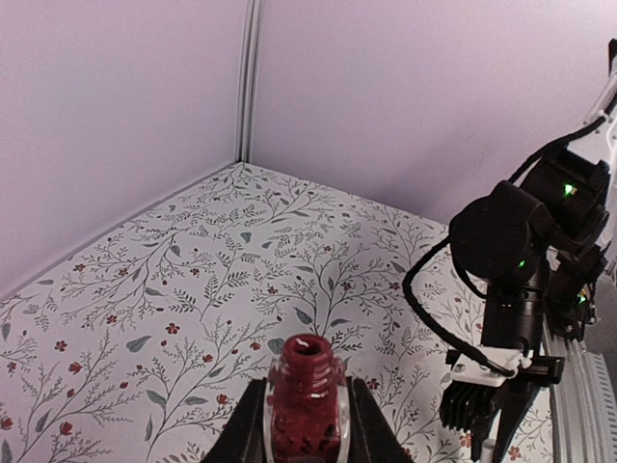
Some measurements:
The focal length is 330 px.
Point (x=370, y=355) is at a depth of 360 millimeters.
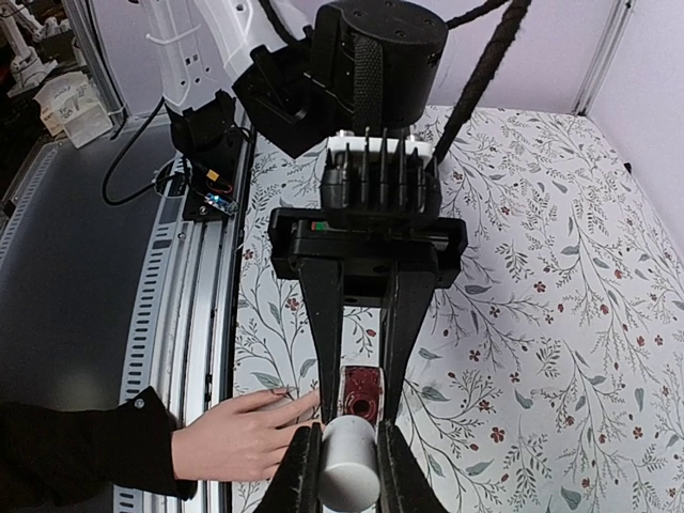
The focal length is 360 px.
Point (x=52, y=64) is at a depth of 817 millimeters.
